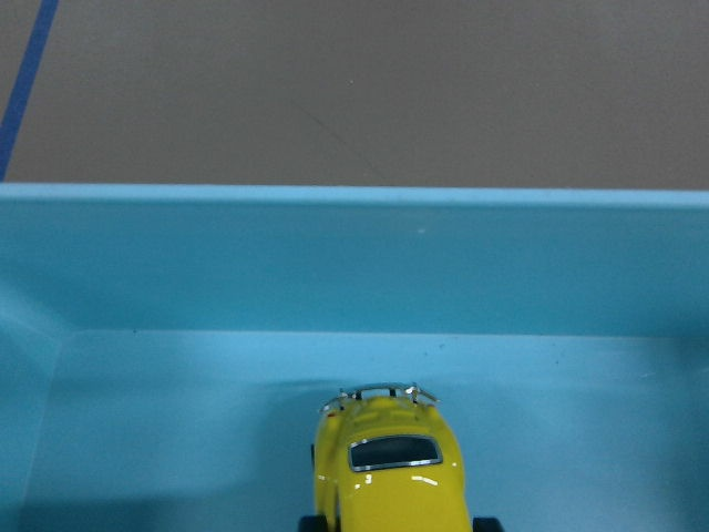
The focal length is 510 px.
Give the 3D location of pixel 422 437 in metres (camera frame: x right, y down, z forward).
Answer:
(0.020, 0.050, 0.149)

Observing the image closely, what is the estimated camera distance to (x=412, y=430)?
0.15 metres

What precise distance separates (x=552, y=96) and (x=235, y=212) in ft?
0.68

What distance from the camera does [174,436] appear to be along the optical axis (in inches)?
8.11

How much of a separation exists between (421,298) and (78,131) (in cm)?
20.4

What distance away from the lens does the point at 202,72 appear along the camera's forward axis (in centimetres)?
28.1

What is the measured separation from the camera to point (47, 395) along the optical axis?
0.21 meters

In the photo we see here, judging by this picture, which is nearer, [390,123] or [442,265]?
[442,265]

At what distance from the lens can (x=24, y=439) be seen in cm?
20.3

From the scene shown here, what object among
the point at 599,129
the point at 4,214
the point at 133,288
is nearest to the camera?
the point at 4,214

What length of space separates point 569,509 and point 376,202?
148 millimetres

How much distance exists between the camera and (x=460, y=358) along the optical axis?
0.710ft

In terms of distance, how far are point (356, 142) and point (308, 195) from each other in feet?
0.46

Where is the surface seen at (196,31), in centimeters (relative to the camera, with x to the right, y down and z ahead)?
(-9.1, -13.4, 29.3)

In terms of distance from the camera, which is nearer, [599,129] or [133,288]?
[133,288]

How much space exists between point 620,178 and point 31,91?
12.33 inches

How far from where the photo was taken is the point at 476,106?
27.0 centimetres

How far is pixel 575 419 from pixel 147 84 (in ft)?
0.88

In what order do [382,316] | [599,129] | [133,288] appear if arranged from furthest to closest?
1. [599,129]
2. [382,316]
3. [133,288]

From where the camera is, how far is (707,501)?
0.642ft

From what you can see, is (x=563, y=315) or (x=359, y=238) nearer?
(x=359, y=238)

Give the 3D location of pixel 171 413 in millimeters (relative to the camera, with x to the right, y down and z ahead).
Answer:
(-75, 61, 209)

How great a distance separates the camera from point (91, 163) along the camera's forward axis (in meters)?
0.26
